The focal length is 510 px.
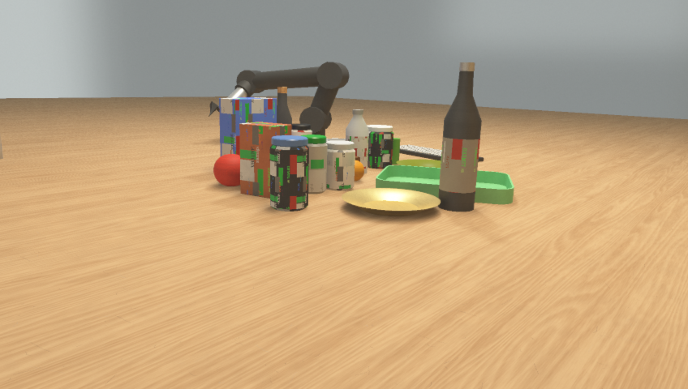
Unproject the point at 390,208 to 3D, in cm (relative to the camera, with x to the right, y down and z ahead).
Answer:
(9.6, 2.9, 105.2)

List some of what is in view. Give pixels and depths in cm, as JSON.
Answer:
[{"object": "bottle", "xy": [359, 136], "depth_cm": 142.1}, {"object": "jar", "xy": [380, 146], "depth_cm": 152.1}, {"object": "box", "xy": [258, 156], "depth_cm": 111.8}, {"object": "plate", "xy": [390, 201], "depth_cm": 111.5}]

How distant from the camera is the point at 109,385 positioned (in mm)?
437

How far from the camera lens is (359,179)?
1331 mm

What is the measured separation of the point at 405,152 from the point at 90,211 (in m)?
1.146

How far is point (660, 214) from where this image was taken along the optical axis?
1091 mm

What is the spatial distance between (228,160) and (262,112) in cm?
26.6

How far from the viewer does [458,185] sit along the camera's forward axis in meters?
1.047

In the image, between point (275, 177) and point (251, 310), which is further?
point (275, 177)

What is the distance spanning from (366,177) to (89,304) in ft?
2.945

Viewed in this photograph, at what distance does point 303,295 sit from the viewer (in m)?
0.629

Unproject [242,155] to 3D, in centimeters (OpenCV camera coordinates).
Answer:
(-22.5, -8.7, 113.8)

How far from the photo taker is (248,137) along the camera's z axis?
112.1 centimetres

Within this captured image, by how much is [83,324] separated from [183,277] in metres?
0.150

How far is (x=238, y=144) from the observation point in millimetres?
1361

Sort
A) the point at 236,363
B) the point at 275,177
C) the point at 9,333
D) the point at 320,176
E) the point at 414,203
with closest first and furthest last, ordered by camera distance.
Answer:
1. the point at 236,363
2. the point at 9,333
3. the point at 275,177
4. the point at 414,203
5. the point at 320,176

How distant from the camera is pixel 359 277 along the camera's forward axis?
0.692m

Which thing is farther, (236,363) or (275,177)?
(275,177)
